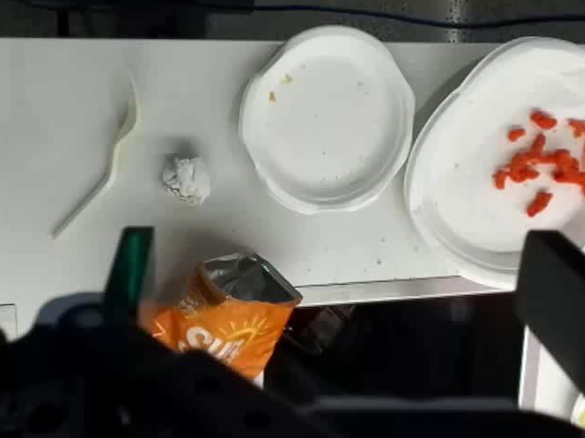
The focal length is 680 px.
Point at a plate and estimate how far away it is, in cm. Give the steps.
Position in the image: (327, 112)
Edge pixels: (286, 43), (372, 200)
Size in the image = √((372 - 286)² + (200 - 43)²) = 179 px
True size ≈ 14.6 cm
Depth = focal length · true size / size in the image = 680 · 14.6 / 179 = 55.5 cm
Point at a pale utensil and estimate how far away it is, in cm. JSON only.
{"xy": [134, 110], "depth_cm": 51.5}
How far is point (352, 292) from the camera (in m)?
0.582
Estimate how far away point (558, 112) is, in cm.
59.1
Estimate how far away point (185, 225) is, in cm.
54.1
